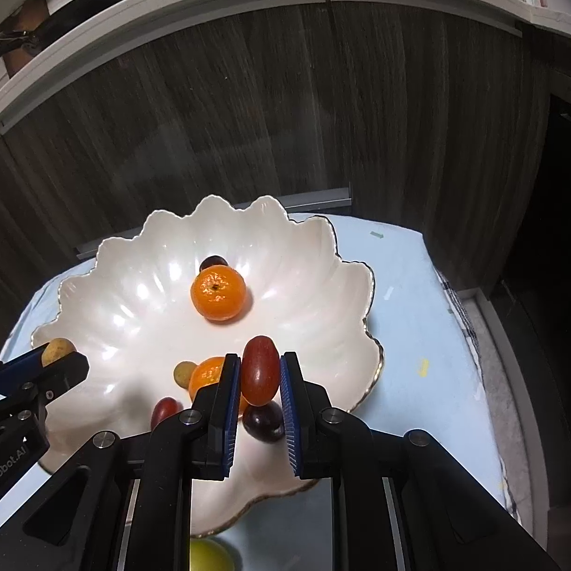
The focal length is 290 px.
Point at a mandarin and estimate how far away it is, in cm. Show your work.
Pixel: (218, 293)
Opposite edges: (192, 302), (245, 284)
Apparent size = √((245 − 192)² + (302 − 284)²) = 56 px
Actual size ≈ 4.7 cm
Depth = focal length × actual size / apparent size = 290 × 4.7 / 56 = 24.3 cm
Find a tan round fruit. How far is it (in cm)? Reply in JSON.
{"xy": [56, 350], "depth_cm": 13.8}
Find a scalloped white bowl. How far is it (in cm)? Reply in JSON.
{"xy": [116, 292], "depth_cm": 27.3}
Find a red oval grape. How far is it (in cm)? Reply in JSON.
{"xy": [260, 376], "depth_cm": 11.0}
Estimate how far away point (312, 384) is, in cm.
9.7
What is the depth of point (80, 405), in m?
0.20
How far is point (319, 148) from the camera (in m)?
0.40
